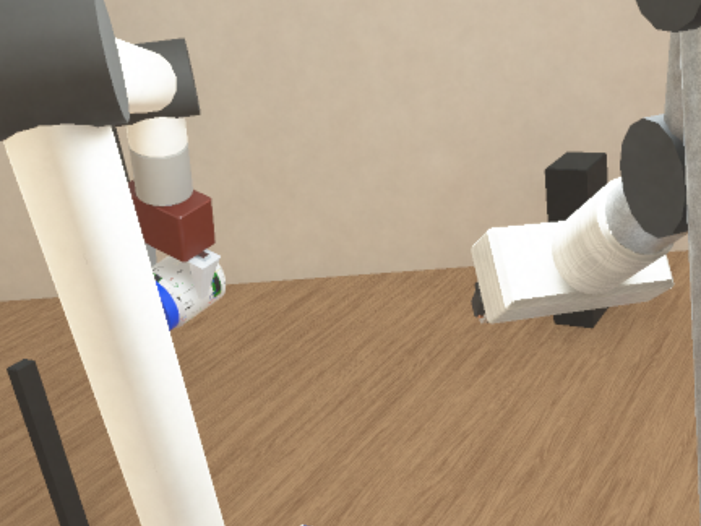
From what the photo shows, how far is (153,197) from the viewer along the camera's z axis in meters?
1.018

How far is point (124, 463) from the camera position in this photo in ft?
2.241

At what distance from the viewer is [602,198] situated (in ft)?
1.722

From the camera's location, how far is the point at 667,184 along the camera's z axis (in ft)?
1.442

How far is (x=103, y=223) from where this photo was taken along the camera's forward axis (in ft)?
1.895

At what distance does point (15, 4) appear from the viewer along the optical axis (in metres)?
0.523

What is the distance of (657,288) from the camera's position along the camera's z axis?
0.600 metres
